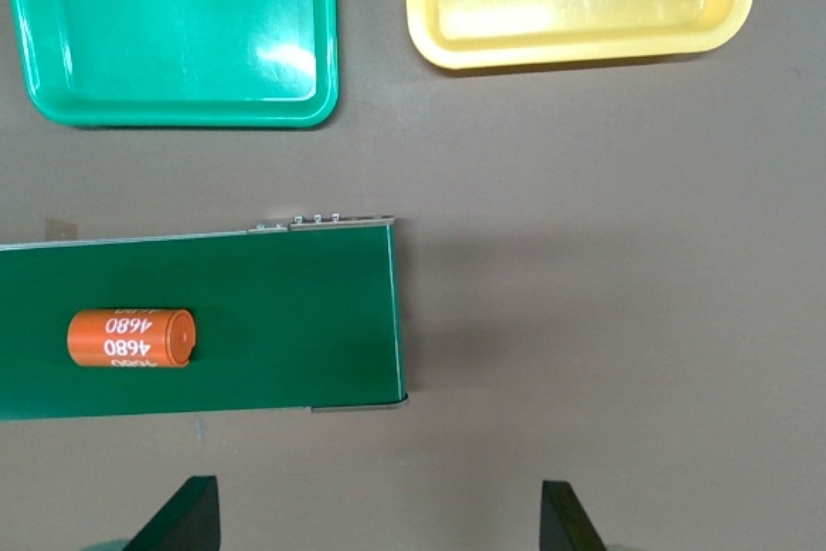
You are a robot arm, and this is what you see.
Question: Work out how far the gripper fingertips are from the orange numbered cylinder. [millimeters] Just the number.
Answer: 329

Question: Give the horizontal offset in the image from the fingertips to the yellow tray seen at column 574, row 10. [millimeters] Just the number. Count right as positive.
Answer: +138

Question: What's the along-axis gap between the gripper tips and the yellow tray seen at column 574, row 10 in millimeters? Just the number.
Answer: 310

Question: Break down the path from the hand to the dark green conveyor belt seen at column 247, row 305 into its three gripper-frame parts. [millimeters] Just the number. Count right and down and forward as positive.
Answer: (-127, -18, +283)

Question: distance from camera to the green tray seen at column 177, row 37 in millimeters? Just the number.
Answer: 451

